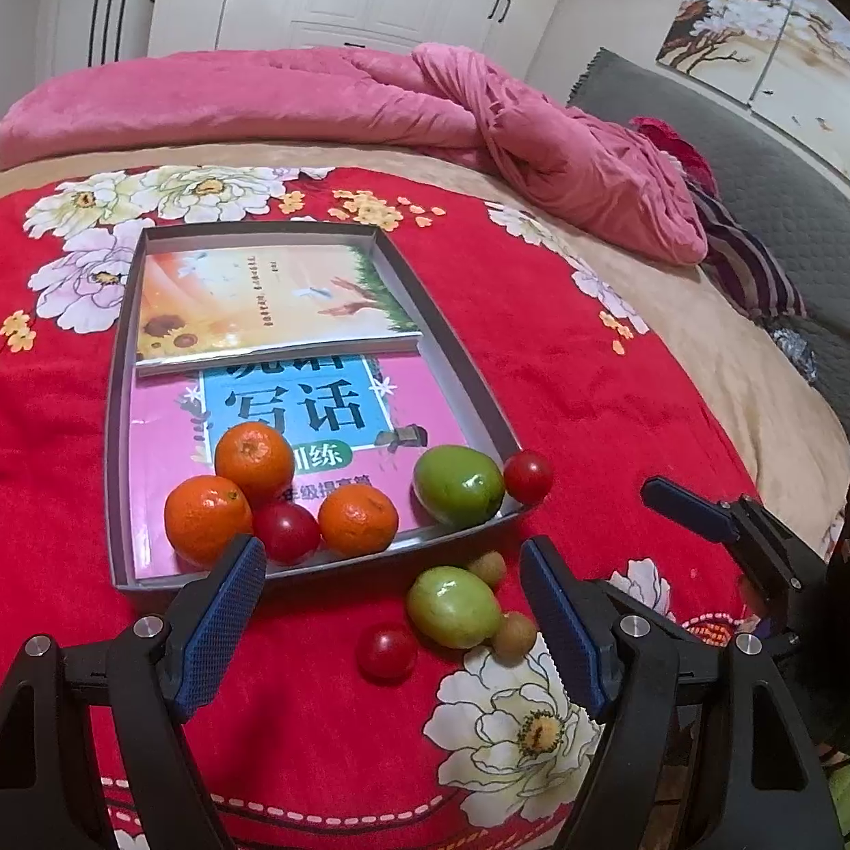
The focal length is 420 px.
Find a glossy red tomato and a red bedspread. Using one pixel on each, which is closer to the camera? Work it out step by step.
Glossy red tomato: pixel (528, 474), depth ≈ 21.2 cm
Red bedspread: pixel (368, 768), depth ≈ 15.0 cm
Compare the depths: 15.0 < 21.2
Closer: red bedspread
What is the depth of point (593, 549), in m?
0.250
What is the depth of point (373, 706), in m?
0.170
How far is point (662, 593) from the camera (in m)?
0.243
